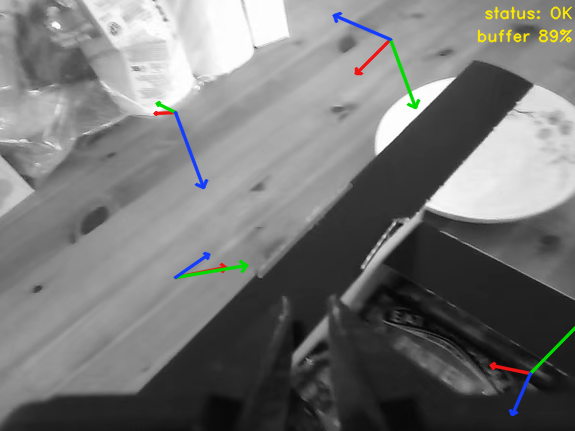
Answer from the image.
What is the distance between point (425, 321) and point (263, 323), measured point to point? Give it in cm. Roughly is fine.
approx. 19 centimetres

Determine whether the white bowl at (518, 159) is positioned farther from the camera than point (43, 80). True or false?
false

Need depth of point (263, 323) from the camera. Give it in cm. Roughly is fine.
approx. 11 centimetres

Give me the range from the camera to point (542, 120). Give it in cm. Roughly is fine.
approx. 44 centimetres

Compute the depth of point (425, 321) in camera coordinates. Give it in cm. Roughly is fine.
approx. 27 centimetres

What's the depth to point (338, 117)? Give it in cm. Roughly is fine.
approx. 52 centimetres

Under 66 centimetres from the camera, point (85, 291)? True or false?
true

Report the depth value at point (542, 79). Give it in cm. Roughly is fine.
approx. 50 centimetres

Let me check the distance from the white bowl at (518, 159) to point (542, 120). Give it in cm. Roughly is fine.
approx. 5 centimetres

